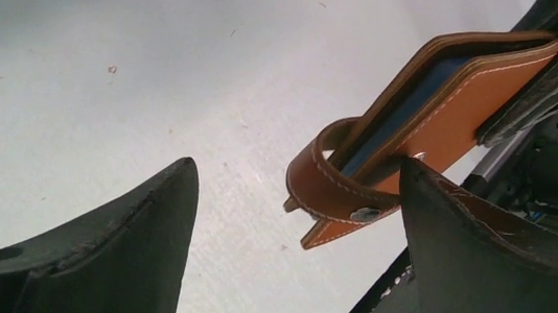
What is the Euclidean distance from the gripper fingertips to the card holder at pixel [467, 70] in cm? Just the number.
6.4
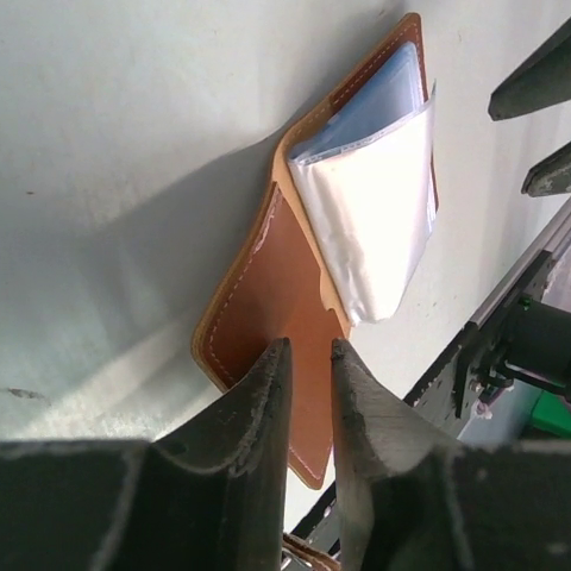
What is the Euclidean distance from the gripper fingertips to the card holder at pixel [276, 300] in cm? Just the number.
2.2
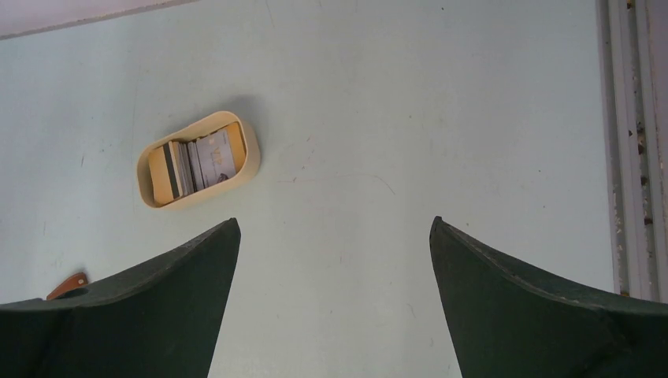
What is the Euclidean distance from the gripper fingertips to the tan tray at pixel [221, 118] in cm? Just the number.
39.7
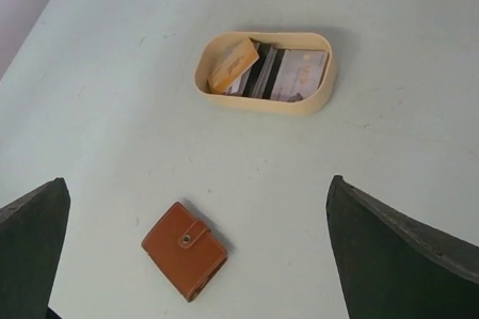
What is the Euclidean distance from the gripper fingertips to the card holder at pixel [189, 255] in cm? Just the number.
43.5
